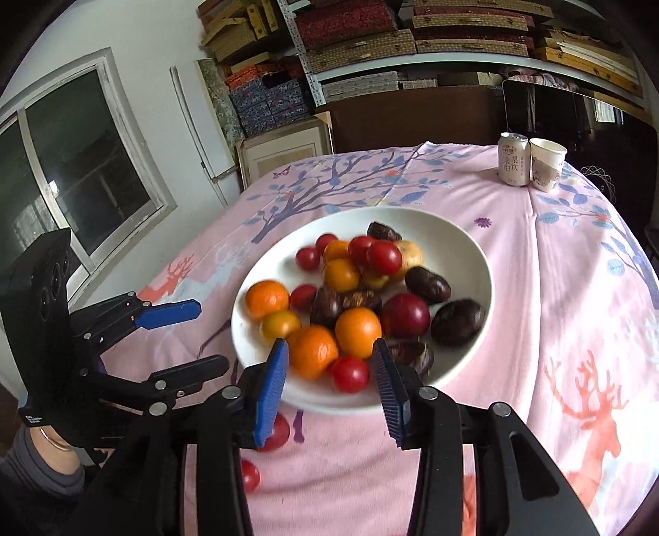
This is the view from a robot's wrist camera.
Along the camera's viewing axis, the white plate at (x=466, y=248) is 22.8 cm out.
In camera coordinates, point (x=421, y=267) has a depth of 21.1 cm.
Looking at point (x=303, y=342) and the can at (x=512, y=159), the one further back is the can at (x=512, y=159).
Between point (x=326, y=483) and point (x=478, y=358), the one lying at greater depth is point (x=478, y=358).
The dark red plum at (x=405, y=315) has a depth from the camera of 18.5 cm.
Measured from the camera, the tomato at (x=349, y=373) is 16.7 cm away.
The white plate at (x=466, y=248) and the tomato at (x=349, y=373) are 16.8 cm apart.
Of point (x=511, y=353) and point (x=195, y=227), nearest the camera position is point (x=511, y=353).
